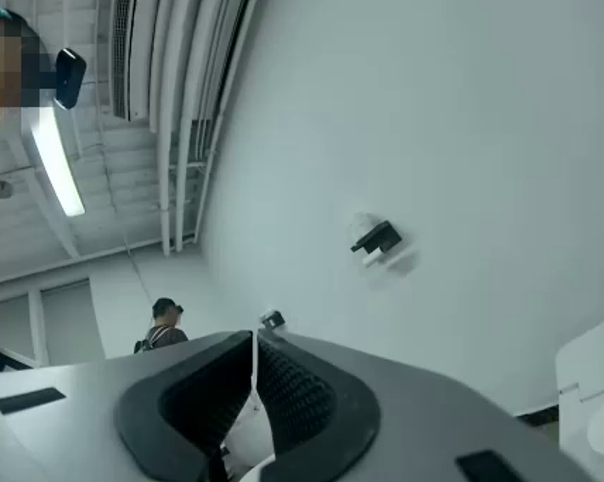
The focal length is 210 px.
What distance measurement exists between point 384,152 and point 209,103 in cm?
140.4

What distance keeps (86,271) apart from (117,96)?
226.4 cm

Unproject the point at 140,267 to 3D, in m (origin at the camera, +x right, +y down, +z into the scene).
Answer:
(-2.095, 0.389, 2.296)

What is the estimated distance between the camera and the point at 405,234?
0.833m

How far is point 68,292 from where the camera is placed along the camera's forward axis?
1.635 m

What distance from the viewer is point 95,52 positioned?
2.211 feet

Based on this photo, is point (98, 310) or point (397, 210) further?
point (98, 310)

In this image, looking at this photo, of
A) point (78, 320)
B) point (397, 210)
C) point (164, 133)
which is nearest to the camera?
point (397, 210)

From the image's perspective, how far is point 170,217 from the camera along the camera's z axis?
2.208 metres

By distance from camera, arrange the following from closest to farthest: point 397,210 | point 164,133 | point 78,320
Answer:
point 397,210 → point 164,133 → point 78,320

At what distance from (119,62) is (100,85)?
1.063 ft

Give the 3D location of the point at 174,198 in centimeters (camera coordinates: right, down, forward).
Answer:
(-139.3, -46.7, 203.4)

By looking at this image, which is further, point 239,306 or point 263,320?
point 239,306

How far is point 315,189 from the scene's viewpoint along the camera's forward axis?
1103 millimetres

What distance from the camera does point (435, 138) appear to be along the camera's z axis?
65.1 cm

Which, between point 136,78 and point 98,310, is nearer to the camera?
point 136,78

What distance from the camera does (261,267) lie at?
1690 millimetres

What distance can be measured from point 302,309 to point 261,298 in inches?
20.51

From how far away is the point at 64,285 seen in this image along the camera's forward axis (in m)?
1.636

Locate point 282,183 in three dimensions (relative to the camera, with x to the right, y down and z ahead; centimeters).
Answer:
(-11.0, -35.0, 127.4)

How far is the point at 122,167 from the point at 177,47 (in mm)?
1332

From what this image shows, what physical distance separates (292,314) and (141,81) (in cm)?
200.9

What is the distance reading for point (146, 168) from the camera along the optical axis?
1.728m
